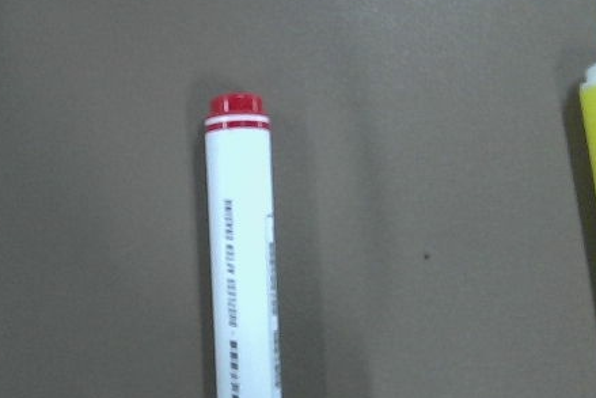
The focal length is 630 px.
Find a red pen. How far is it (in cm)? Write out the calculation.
Position in the image: (243, 319)
Edge pixels: (212, 309), (277, 306)
Size in pixels = √((277 − 212)² + (309 − 306)²) = 65 px
Physical size ≈ 1.5 cm
Depth = focal length × physical size ÷ size in pixels = 630 × 1.5 ÷ 65 = 14.5 cm
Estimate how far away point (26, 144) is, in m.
0.162
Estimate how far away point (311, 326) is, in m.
0.160
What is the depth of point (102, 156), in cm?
16.2
